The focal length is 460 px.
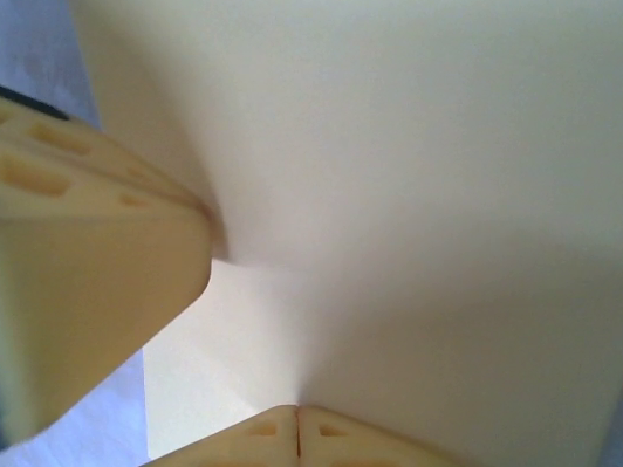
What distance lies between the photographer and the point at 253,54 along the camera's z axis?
0.265 ft

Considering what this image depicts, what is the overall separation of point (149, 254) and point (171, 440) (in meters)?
0.08

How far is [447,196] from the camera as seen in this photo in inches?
2.60

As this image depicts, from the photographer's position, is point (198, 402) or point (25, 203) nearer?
point (25, 203)

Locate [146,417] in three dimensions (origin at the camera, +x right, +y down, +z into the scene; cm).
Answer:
(-4.7, 5.3, 12.8)

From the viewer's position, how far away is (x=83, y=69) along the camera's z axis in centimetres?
11.0

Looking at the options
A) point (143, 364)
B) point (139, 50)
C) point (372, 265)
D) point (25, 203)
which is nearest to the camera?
point (25, 203)

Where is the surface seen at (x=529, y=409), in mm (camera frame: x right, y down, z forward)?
(31, 25, 65)

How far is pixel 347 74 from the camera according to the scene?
71 mm

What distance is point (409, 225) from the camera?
0.230 feet

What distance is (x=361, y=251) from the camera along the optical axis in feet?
0.25

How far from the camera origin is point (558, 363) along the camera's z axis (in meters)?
0.06

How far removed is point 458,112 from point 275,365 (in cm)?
5.9

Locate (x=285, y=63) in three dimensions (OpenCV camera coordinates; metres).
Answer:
(-0.004, -0.028, 0.077)

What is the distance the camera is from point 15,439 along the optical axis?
58 mm

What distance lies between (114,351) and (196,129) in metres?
0.05

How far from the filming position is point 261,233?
0.288 ft

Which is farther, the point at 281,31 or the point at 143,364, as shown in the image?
the point at 143,364

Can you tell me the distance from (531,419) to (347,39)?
0.202 ft

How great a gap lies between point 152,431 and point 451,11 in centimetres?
12.5

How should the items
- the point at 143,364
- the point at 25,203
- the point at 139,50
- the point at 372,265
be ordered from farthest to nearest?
1. the point at 143,364
2. the point at 139,50
3. the point at 372,265
4. the point at 25,203
